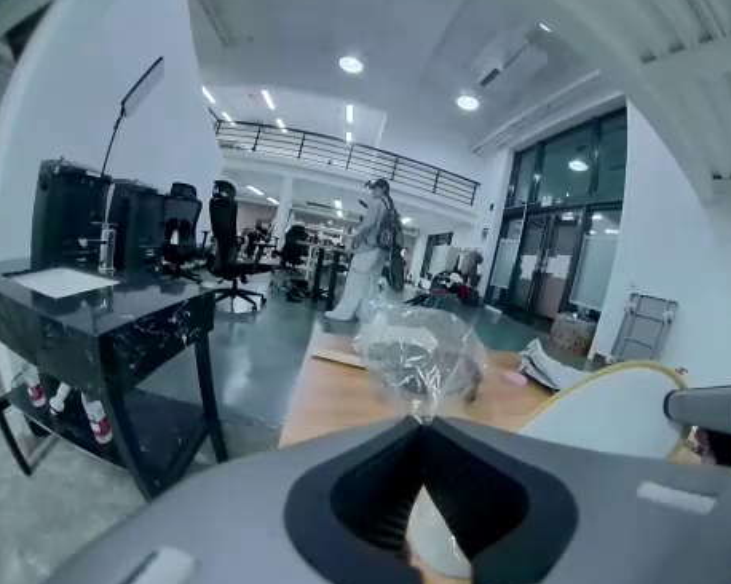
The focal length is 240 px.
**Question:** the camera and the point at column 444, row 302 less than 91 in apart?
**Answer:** No

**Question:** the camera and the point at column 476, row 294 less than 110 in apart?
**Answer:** No

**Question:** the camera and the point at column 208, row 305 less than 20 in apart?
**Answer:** No

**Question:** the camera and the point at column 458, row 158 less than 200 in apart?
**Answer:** No

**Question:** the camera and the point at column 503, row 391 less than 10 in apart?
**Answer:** No

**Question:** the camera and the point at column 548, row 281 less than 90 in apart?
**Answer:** No

